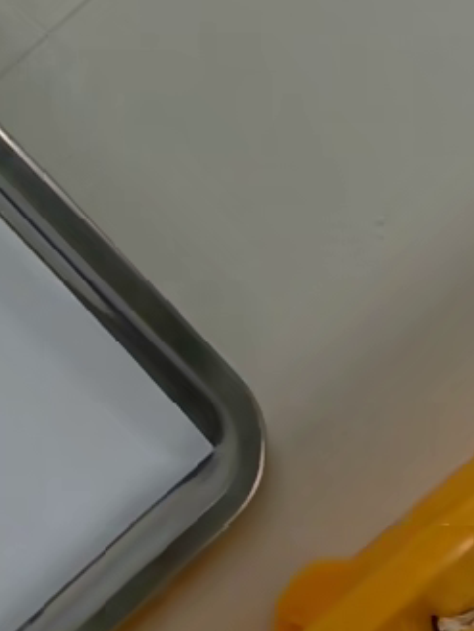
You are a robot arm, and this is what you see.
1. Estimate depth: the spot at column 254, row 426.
Around 28.3 cm.
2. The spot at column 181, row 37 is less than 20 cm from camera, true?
No.
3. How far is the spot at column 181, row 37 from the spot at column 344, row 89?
Around 6.7 cm.
